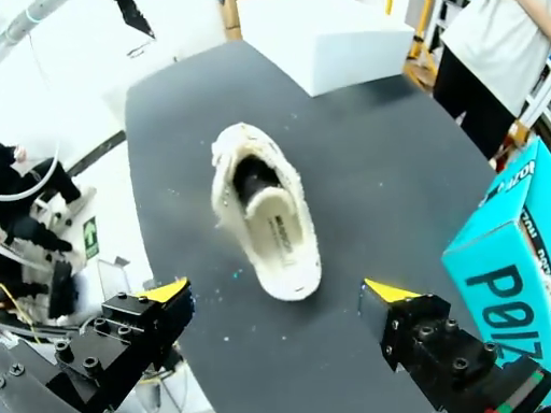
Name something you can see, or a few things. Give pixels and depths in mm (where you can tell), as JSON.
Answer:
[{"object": "teal shoebox", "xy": [520, 261]}, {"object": "shoe", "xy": [262, 219], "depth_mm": 283}]

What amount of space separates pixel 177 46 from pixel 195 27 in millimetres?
171

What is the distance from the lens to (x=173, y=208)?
33.2 cm

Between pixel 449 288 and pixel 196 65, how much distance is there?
750 mm

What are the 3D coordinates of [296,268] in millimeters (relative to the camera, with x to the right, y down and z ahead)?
(24, 72, 258)

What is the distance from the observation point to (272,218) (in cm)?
28.8

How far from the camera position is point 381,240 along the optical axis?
0.958 ft

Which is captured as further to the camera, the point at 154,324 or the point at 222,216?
the point at 222,216

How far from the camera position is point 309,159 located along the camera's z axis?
1.158 feet

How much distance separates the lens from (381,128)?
375 mm

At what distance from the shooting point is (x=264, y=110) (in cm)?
40.7

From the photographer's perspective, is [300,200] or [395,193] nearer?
[300,200]

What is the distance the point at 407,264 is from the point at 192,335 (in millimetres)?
310

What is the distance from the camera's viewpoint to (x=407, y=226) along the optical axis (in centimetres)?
29.7

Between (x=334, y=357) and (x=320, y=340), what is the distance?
0.031 meters

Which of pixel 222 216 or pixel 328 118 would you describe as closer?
pixel 222 216

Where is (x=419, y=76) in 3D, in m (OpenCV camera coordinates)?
(1.247, -1.122, 1.445)

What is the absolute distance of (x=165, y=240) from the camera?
1.021ft
